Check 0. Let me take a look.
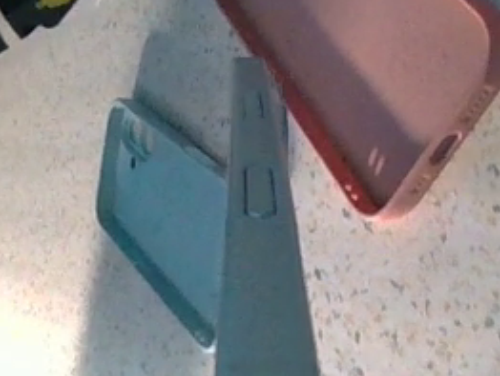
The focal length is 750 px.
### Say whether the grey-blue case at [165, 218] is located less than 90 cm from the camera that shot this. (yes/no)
Yes.

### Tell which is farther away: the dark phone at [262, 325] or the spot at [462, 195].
The spot at [462, 195].

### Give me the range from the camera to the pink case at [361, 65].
25.4 cm.

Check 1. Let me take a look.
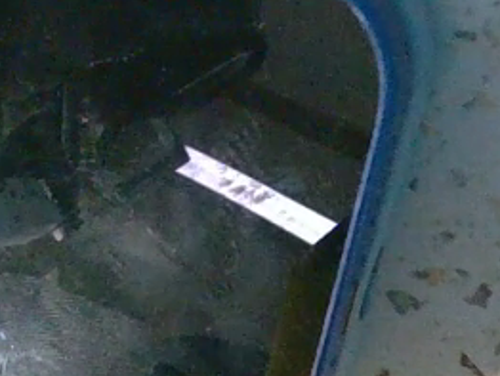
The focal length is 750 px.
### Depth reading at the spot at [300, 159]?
9.0 cm.

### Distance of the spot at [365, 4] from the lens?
8.2 cm.

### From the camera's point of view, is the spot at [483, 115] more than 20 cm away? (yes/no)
No.

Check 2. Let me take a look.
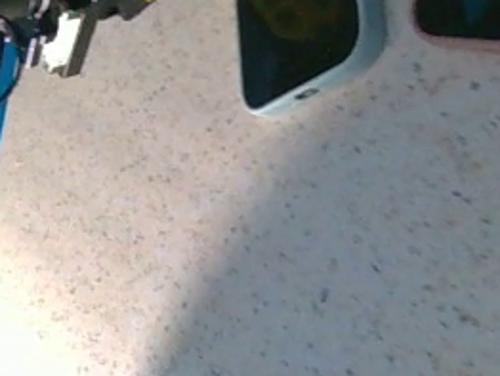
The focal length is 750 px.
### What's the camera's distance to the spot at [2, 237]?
55.9 cm.

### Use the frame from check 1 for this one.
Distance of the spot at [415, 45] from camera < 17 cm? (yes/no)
Yes.

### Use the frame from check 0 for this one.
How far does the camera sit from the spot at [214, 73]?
33.7 cm.

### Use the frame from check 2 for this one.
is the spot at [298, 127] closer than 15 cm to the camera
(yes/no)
No.

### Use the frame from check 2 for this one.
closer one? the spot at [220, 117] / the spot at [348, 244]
The spot at [348, 244].

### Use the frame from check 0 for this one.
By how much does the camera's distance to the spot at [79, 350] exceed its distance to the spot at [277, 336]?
40.0 cm.

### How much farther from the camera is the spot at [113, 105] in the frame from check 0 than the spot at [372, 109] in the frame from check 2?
14.6 cm.

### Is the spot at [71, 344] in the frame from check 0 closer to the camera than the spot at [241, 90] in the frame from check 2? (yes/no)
No.

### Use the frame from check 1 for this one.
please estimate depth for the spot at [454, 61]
8.5 cm.

